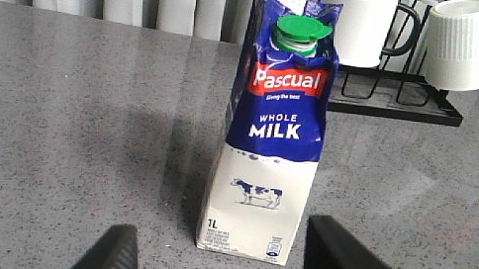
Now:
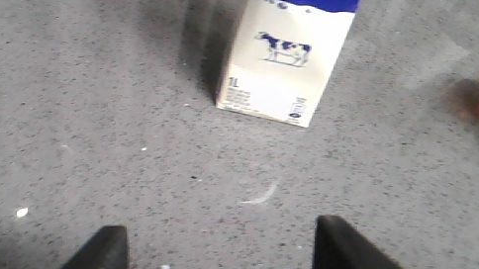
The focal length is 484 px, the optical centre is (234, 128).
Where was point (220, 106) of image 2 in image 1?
[200, 246]
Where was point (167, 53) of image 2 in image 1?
[150, 194]
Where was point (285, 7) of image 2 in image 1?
[256, 158]
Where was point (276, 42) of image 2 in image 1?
[250, 187]
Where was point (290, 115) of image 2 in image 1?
[268, 254]
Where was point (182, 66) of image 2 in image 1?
[164, 207]
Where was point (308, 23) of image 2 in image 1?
[277, 171]
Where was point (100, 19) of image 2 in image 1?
[87, 163]
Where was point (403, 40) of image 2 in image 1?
[370, 174]
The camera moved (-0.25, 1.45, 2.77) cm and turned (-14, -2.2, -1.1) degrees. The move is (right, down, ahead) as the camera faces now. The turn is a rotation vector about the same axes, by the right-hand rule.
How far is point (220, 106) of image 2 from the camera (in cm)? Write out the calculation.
Same point in image 1: (200, 246)
Lens distortion: small
Corrected for the turn = (200, 246) rotated by (14, 2.2, 1.1) degrees = (218, 125)
Shift in y = 125 − 106 = 19 px
Pixels from centre = 125 − 128 = -3 px
Depth = (focal length × move down − pixels from centre × move ahead) ÷ shift = (484 × 1.45 − (-3) × 2.77) ÷ 19 = (701.8 − (-8.31)) ÷ 19 = 710.11 ÷ 19 = 37.4 cm
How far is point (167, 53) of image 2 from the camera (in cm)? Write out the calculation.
Same point in image 1: (150, 194)
Lens distortion: small
Corrected for the turn = (150, 194) rotated by (14, 2.2, 1.1) degrees = (169, 74)
Shift in y = 74 − 53 = 21 px
Pixels from centre = 74 − 128 = -54 px
Depth = (focal length × move down − pixels from centre × move ahead) ÷ shift = (484 × 1.45 − (-54) × 2.77) ÷ 21 = (701.8 − (-149.58)) ÷ 21 = 851.38 ÷ 21 = 40.5 cm
